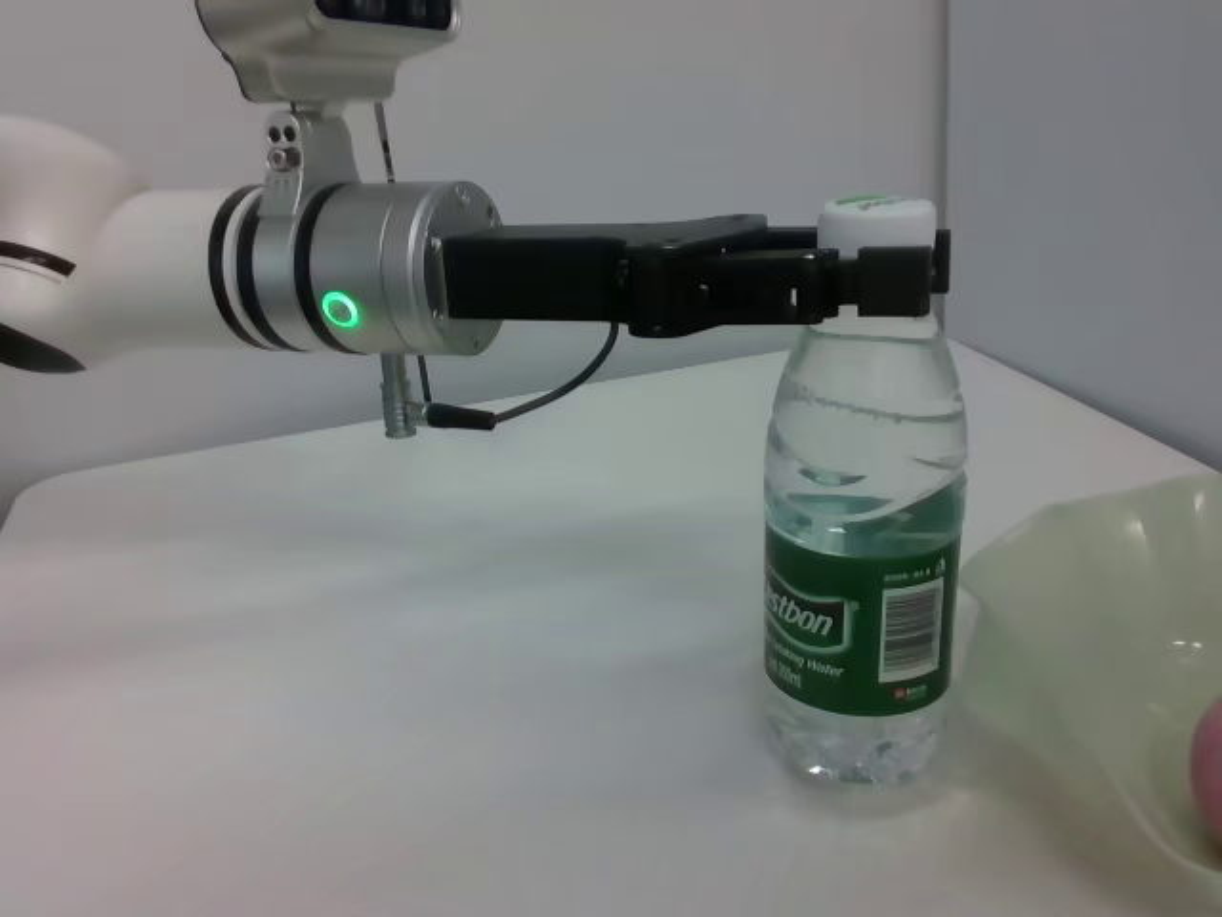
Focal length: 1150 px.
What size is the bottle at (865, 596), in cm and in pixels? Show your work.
Real size ≈ 14.3 cm
Edge pixels: (865, 318), (865, 782)
Size in the image = 782 - 318 = 464 px
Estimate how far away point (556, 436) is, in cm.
68.1
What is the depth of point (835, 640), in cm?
33.5
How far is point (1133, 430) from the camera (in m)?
0.63
